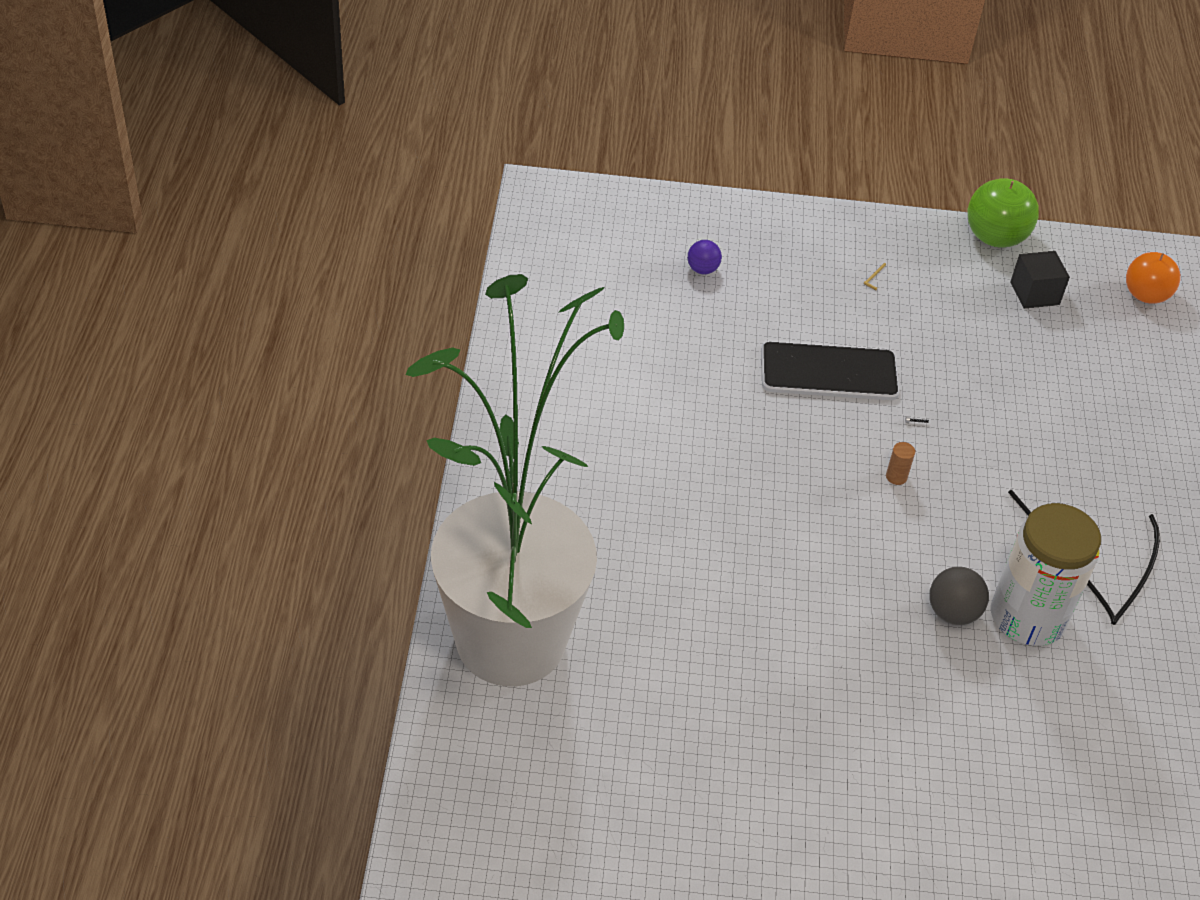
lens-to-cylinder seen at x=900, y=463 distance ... 5.8 ft
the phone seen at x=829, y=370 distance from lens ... 6.2 ft
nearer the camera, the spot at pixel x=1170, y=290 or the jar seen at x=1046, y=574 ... the jar seen at x=1046, y=574
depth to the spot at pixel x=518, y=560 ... 5.1 ft
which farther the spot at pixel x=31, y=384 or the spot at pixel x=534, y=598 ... the spot at pixel x=31, y=384
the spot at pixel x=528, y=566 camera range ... 5.0 ft
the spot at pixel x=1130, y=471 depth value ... 6.0 ft
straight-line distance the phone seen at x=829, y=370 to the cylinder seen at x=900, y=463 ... 0.5 ft
